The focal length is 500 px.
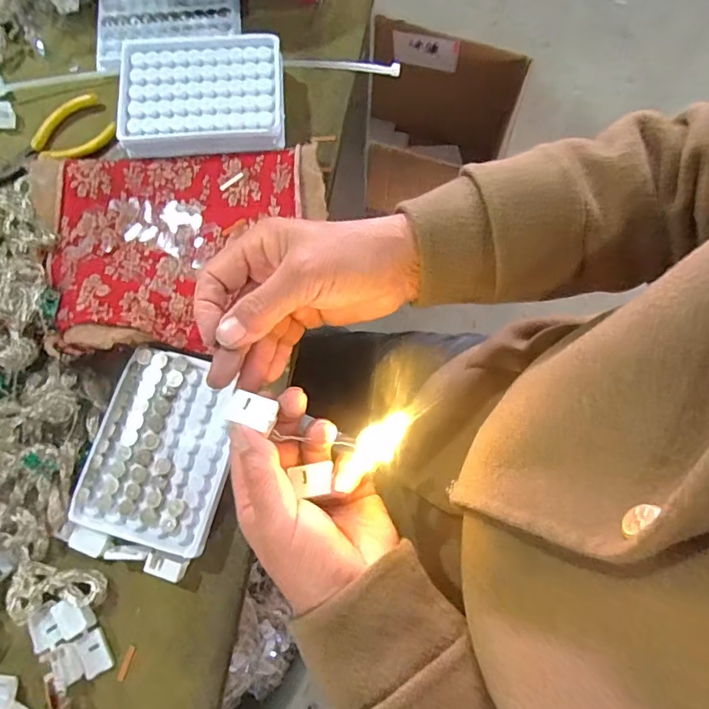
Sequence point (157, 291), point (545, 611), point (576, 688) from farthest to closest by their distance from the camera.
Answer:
point (157, 291) > point (545, 611) > point (576, 688)

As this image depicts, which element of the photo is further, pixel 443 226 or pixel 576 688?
pixel 443 226

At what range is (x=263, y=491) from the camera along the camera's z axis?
25.3cm

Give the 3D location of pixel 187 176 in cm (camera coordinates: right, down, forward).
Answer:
(-13.5, -14.4, 40.4)

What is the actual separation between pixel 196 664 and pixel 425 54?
1.041 m

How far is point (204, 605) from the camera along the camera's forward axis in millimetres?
350

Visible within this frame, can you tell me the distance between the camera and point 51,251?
0.384m

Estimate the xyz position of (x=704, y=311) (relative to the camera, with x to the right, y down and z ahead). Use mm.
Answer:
(127, -16, 181)

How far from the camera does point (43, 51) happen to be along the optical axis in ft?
1.451

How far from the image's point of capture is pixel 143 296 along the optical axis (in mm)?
379

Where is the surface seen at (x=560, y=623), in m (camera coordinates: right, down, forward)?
(0.086, 0.113, 0.210)

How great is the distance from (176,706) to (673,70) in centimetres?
165.1

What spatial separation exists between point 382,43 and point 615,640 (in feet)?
3.348

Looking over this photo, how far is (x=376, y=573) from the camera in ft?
0.827

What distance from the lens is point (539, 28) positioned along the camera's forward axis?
1.335m

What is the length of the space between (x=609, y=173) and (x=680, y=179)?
0.121 ft

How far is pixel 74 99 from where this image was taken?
1.417 feet

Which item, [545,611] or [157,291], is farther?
[157,291]

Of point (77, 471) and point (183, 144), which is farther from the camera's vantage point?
point (183, 144)

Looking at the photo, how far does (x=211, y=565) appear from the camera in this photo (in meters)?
0.356

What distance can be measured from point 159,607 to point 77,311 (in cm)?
21.5

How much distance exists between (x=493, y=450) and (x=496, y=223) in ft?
0.415

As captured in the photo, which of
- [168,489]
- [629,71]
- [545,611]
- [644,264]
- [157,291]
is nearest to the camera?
[545,611]
